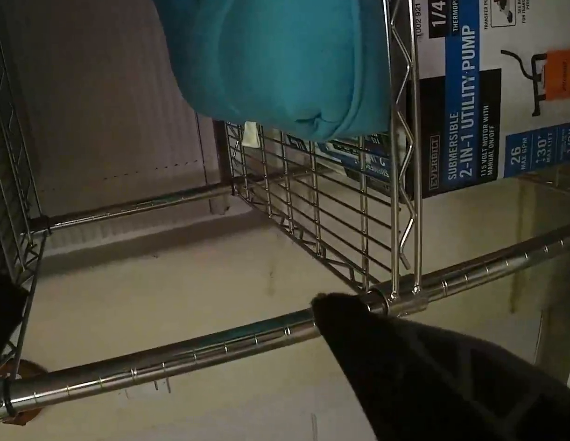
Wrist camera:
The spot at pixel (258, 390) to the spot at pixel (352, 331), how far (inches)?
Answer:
Around 40.0in.
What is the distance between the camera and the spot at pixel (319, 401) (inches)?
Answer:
Around 45.7in.
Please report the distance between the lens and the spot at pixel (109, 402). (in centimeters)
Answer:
Around 91.1cm.
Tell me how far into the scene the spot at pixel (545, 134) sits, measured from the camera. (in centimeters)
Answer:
Around 49.7cm.
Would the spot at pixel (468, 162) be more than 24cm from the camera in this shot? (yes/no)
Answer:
Yes.
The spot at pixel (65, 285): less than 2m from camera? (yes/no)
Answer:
Yes.
